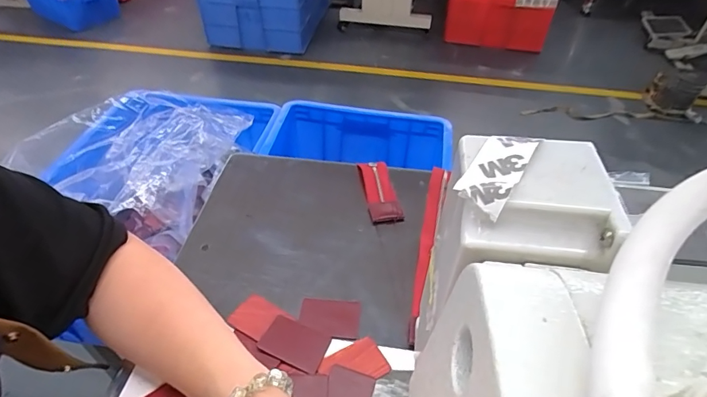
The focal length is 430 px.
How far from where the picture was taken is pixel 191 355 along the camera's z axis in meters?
0.282

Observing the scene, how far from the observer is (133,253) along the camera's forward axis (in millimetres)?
346

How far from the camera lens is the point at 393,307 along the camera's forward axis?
0.384m

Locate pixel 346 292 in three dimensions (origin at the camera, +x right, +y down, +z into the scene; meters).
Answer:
(-0.006, 0.086, 0.393)

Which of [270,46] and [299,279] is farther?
[270,46]

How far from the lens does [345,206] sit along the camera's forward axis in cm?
47.4

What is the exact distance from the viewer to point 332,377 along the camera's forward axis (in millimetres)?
331

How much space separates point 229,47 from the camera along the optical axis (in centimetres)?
255.1

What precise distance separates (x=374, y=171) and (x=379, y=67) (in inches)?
83.63

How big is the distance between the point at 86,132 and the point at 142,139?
0.308ft

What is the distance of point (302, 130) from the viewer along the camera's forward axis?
3.208 feet

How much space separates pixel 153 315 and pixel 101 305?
0.049 metres

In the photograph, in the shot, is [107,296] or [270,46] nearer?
[107,296]

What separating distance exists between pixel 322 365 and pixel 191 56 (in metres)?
2.398

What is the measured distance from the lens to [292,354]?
1.127 ft

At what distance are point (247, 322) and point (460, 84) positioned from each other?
2290 mm

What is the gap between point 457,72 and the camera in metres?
2.534

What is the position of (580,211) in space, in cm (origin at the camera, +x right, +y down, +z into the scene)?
(6.4, 0.4, 12.1)

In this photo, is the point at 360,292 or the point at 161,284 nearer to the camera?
the point at 161,284

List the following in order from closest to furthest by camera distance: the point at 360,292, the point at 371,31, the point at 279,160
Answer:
the point at 360,292
the point at 279,160
the point at 371,31

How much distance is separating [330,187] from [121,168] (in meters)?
0.422

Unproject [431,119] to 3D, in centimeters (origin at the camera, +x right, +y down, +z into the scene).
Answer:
(16.6, -17.0, 91.6)

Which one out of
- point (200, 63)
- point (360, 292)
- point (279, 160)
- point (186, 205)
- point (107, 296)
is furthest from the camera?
point (200, 63)
